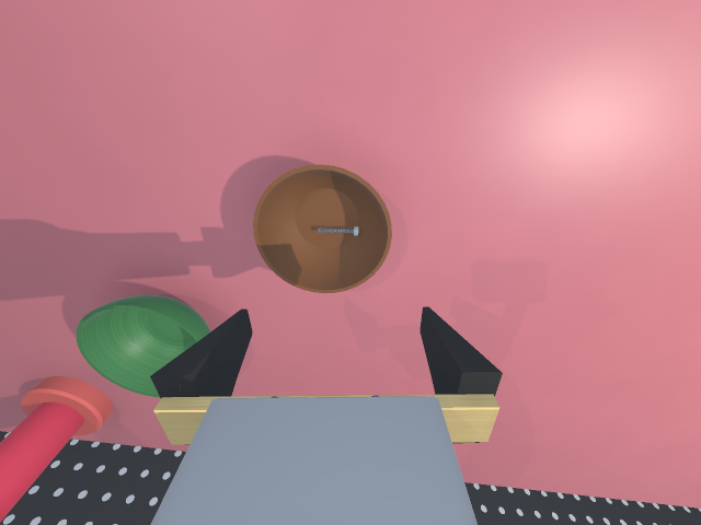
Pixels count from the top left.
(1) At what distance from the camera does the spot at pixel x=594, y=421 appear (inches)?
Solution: Around 14.3 inches.
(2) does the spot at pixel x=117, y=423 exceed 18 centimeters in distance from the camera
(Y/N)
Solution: Y
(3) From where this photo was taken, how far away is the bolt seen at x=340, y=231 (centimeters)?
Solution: It's roughly 22.9 centimeters from the lens.
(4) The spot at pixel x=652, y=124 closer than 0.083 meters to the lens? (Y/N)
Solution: N
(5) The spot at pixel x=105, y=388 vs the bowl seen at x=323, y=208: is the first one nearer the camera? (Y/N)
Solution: N
